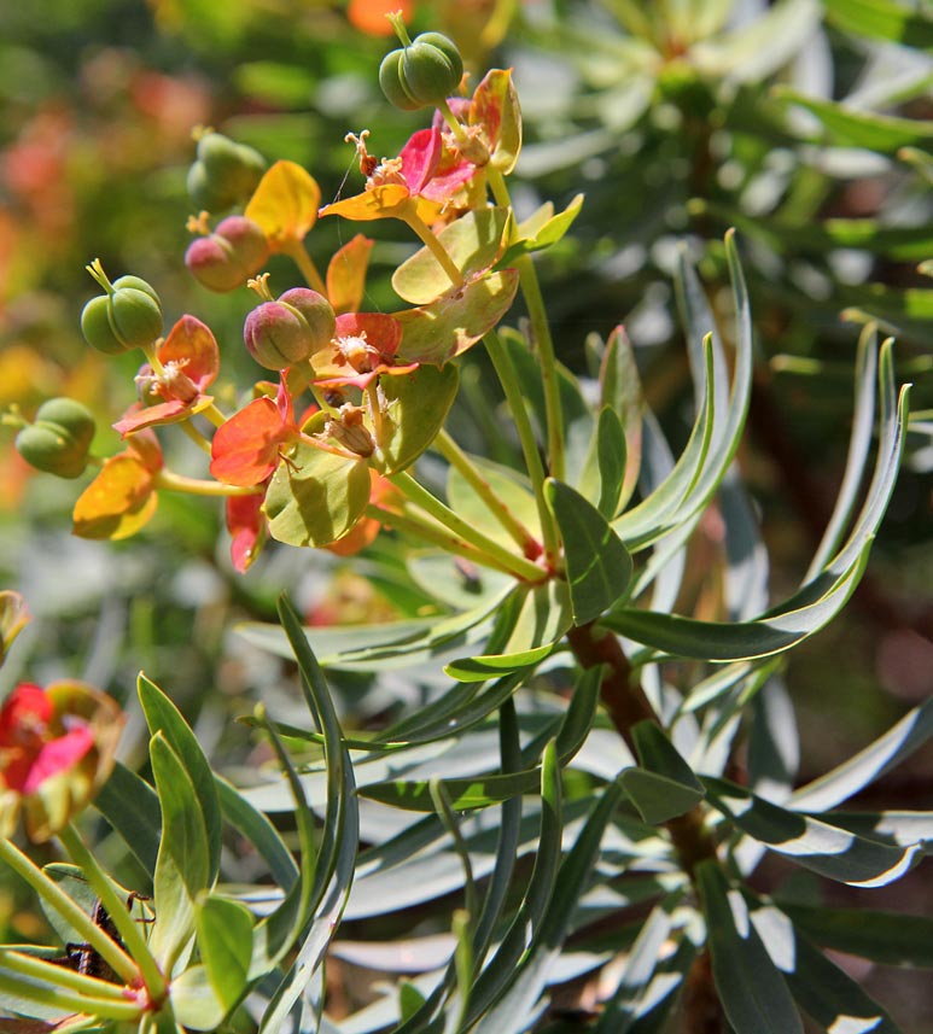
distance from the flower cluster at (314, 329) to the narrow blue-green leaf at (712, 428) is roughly three centimetres
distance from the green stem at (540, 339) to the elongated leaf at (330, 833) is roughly four centimetres
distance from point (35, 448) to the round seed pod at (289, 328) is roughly three centimetres
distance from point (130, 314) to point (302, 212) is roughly two centimetres
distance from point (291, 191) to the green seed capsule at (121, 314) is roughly two centimetres
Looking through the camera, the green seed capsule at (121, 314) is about thirteen centimetres away.
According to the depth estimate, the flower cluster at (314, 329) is thirteen centimetres from the camera.
